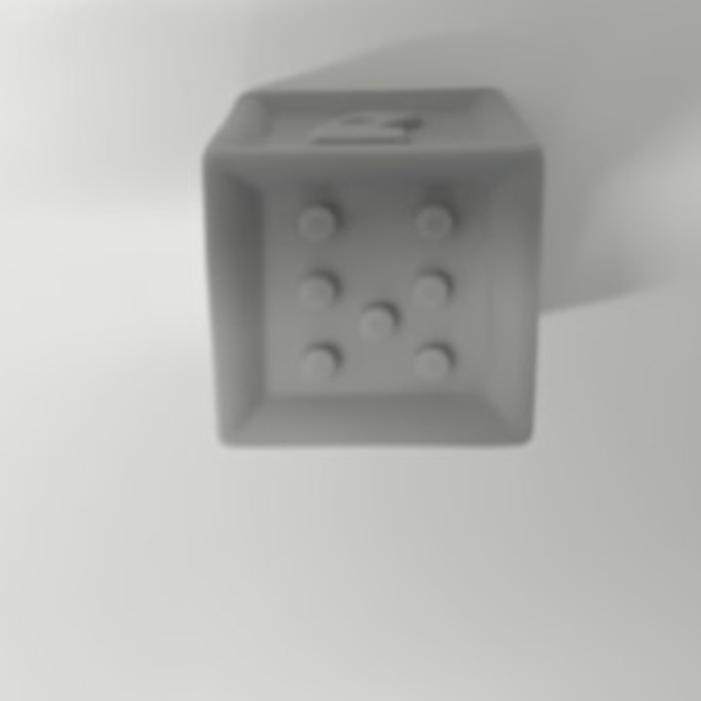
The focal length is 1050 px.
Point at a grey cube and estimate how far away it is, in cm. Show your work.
Pixel: (374, 218)
Opposite edges: (210, 266), (538, 266)
Size in pixels = 538 - 210 = 328 px
Physical size: about 5.4 cm
Distance = focal length * physical size / size in pixels = 1050 * 5.4 / 328 = 17.3 cm
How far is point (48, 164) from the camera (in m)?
0.22
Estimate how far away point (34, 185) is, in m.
0.22
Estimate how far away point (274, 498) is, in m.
0.24
